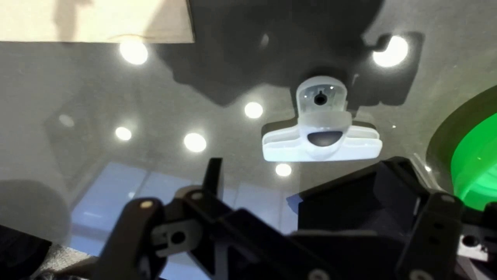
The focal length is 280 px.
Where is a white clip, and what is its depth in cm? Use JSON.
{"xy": [322, 123], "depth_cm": 17.3}
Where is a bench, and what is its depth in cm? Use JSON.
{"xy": [233, 147], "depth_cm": 25.2}
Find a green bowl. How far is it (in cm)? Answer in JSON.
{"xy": [466, 163], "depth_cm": 18.5}
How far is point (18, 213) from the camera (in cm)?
41.2
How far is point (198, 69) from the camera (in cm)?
20.9
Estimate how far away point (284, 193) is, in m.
0.280
